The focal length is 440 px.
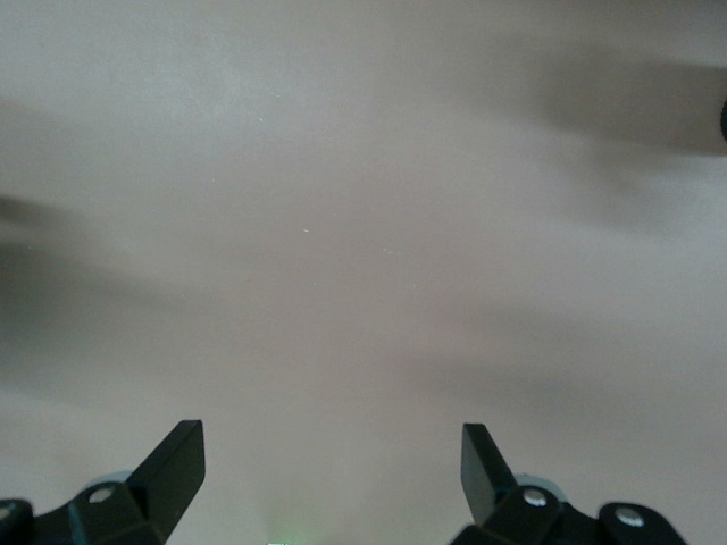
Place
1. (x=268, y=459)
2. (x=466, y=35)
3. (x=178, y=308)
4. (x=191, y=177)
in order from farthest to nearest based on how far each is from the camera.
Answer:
(x=268, y=459), (x=178, y=308), (x=191, y=177), (x=466, y=35)

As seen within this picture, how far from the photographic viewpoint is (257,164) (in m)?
0.538

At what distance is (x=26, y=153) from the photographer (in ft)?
1.790

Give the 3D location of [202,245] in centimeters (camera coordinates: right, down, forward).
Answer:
(-21.0, -3.6, 56.2)

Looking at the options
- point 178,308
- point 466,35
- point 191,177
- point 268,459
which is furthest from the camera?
point 268,459

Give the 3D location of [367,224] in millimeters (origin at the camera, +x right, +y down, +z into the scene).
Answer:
(1, -62, 549)

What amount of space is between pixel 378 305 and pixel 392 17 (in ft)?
1.123

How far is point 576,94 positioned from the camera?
0.508m

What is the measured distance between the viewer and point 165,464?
0.121m

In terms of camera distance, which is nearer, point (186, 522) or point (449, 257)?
point (449, 257)

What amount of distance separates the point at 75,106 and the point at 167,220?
6.81 inches

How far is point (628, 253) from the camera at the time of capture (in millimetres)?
545

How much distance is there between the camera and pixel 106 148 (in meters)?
0.540

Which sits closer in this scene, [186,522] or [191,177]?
[191,177]

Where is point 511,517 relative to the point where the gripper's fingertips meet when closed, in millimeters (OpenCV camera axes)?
(44, -5, -65)

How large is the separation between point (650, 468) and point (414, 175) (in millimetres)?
521

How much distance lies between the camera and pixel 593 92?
1.661 ft

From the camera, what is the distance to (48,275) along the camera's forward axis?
579mm

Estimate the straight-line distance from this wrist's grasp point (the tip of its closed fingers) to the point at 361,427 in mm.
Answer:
471

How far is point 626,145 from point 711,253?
0.176m

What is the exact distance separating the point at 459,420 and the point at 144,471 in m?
0.541

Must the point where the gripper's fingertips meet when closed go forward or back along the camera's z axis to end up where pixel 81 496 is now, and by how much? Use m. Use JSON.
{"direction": "back", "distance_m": 0.058}

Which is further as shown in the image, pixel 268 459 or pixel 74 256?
pixel 268 459

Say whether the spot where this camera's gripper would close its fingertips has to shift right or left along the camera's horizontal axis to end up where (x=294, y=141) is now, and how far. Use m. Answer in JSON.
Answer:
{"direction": "left", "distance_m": 0.076}

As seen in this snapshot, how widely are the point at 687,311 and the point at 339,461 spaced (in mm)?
504

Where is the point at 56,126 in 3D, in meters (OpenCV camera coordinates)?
(-0.383, -0.182, 0.537)

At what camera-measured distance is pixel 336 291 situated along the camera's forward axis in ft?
1.865
